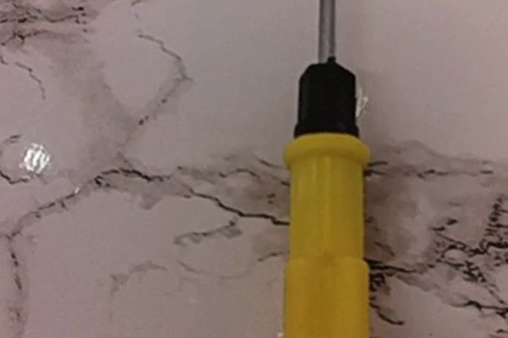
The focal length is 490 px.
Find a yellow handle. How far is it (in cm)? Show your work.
Pixel: (327, 281)
Edge pixels: (284, 310), (368, 310)
Apparent size = 368 − 284 = 84 px
Actual size ≈ 1.6 cm
Depth = focal length × actual size ÷ apparent size = 490 × 1.6 ÷ 84 = 9.3 cm
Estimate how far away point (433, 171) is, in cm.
11.5
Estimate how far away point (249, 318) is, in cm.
10.4
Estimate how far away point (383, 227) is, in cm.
11.1
